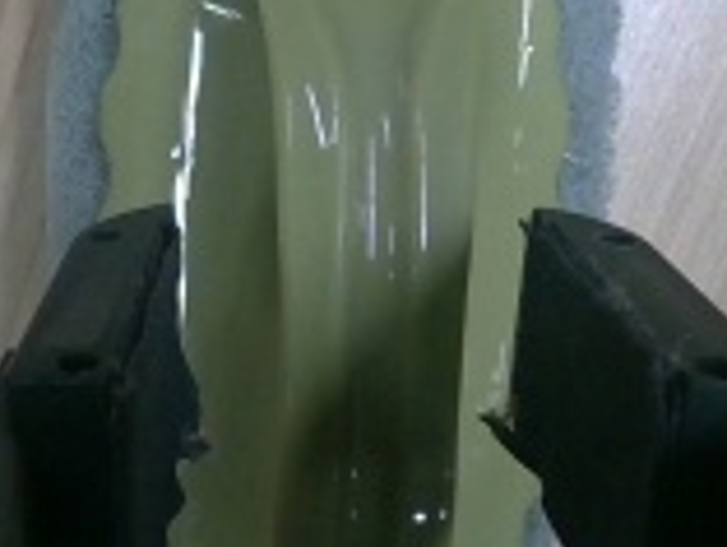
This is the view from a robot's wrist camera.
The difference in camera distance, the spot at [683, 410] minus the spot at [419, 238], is -21 millimeters.
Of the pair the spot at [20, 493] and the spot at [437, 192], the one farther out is the spot at [437, 192].
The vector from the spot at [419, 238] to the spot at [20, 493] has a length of 46 millimeters.
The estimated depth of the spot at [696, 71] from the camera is 167 millimeters.
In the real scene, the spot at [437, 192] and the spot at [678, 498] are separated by 35 millimeters, point to point.
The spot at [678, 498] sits 79 millimeters from the camera.
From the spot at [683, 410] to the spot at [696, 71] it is 104 millimeters.
